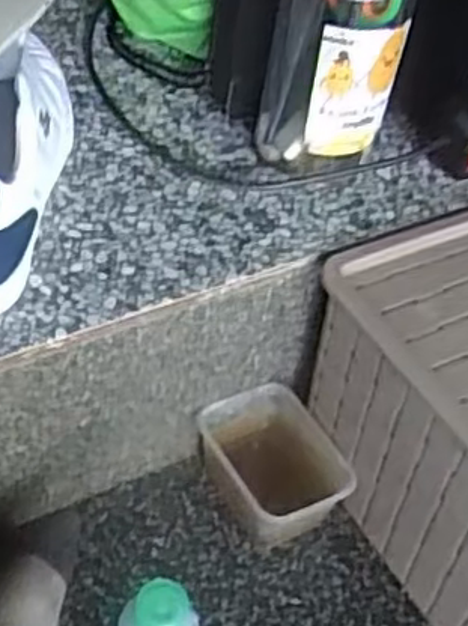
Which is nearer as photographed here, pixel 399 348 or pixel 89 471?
pixel 399 348

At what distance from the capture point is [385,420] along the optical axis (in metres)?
0.638

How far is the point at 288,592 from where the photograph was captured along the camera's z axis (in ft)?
2.209

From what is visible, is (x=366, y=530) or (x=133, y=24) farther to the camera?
(x=133, y=24)

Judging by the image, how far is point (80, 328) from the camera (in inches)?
22.77

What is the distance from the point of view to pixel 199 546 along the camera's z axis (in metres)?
0.686

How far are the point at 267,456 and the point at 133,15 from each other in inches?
14.63

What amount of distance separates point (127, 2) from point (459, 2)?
0.264m

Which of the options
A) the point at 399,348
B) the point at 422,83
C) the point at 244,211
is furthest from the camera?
the point at 422,83

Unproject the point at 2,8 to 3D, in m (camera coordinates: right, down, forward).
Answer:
(-0.142, -0.187, 0.582)

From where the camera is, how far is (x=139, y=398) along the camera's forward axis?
65.3 centimetres

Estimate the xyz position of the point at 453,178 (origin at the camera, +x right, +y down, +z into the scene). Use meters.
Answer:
(0.164, -0.101, 0.734)

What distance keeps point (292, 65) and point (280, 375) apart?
226mm

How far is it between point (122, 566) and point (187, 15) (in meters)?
0.413

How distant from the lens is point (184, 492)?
28.26 inches

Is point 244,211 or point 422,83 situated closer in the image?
point 244,211

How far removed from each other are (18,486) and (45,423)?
0.061 metres

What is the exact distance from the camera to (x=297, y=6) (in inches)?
25.14

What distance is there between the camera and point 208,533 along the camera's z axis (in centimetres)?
69.4

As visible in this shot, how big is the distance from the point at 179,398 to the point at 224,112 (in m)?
0.224

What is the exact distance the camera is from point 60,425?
624 millimetres

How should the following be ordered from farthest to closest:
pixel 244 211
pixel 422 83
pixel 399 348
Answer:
pixel 422 83, pixel 244 211, pixel 399 348

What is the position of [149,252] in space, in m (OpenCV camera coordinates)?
(-0.056, -0.040, 0.633)
